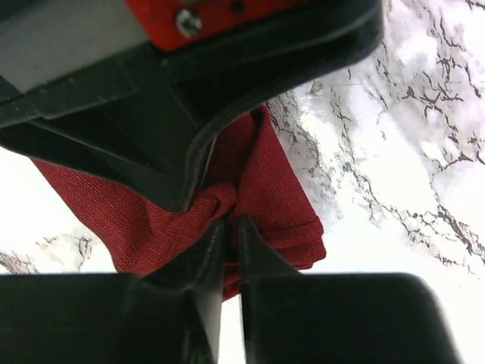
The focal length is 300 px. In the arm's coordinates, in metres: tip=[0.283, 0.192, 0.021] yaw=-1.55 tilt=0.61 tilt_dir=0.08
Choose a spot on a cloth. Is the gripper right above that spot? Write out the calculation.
Cloth: pixel (251, 181)
Going straight down, the gripper lands at: (233, 216)
Offset right in the picture ≈ 0.009 m
Offset up in the picture ≈ 0.023 m
Picture right, in the arm's axes = (cos(yaw), sin(yaw)) = (cos(-1.55), sin(-1.55)) = (0.021, -1.000)
Picture up, in the arm's axes = (-sin(yaw), cos(yaw)) = (1.000, 0.021)
Move = offset right × picture right + offset up × picture up = 0.009 × (0.021, -1.000) + 0.023 × (1.000, 0.021) = (0.023, -0.009) m
New position = tip + move = (0.283, 0.192) + (0.023, -0.009) = (0.306, 0.183) m
Distance to move = √(0.023² + (-0.009)²) = 0.025 m
Lined up (within 0.02 m)? 0.025 ≥ 0.02, so no
